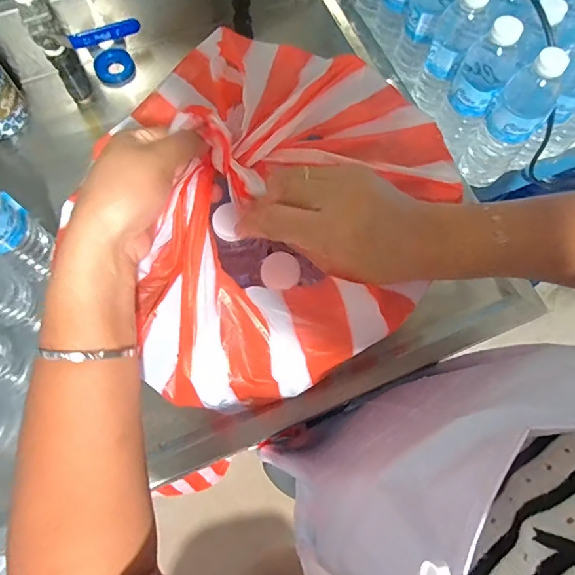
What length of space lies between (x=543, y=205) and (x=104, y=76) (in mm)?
618

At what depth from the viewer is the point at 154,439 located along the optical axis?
19.37 inches

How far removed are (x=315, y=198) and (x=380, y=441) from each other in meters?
0.187

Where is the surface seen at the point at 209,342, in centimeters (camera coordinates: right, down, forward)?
(-5.6, 3.9, 31.6)

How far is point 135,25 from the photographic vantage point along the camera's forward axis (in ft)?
1.722

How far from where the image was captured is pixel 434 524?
0.713 feet

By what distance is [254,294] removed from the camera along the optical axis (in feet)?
0.931

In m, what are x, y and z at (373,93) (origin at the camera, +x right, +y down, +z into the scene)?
(0.078, -0.174, 0.399)

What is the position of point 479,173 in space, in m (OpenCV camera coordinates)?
(0.289, -0.173, 0.670)

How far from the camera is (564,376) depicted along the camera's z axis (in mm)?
264

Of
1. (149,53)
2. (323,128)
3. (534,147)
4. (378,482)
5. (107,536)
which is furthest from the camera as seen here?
(149,53)

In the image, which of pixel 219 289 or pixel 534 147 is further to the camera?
pixel 534 147

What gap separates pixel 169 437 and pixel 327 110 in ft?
1.248

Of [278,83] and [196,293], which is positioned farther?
[278,83]

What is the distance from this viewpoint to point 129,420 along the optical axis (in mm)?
264

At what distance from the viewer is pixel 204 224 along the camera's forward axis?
0.312 meters

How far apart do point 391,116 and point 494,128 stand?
0.795ft

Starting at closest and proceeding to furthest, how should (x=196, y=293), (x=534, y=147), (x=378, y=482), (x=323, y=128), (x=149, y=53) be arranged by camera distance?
(x=378, y=482) < (x=196, y=293) < (x=323, y=128) < (x=534, y=147) < (x=149, y=53)

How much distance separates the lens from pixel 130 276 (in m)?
0.283

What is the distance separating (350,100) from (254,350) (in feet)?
0.764

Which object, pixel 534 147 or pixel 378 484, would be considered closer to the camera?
pixel 378 484

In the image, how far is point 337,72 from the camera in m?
0.399

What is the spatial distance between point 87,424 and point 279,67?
32.6cm
